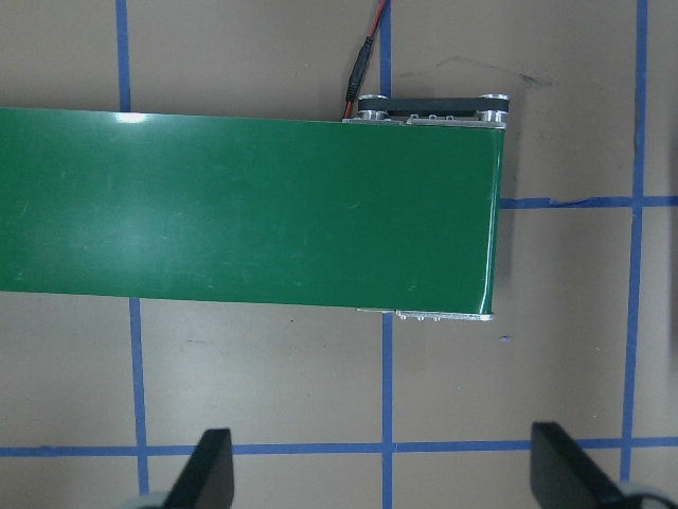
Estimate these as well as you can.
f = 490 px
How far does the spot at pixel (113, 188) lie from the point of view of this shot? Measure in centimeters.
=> 40.0 centimeters
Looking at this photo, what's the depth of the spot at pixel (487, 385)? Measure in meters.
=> 0.483 meters
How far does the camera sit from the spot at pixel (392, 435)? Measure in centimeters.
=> 48.7 centimeters
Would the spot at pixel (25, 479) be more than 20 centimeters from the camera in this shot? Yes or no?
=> yes
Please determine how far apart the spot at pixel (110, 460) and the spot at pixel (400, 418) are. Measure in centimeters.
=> 29.3 centimeters
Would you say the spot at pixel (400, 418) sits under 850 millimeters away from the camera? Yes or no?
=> yes
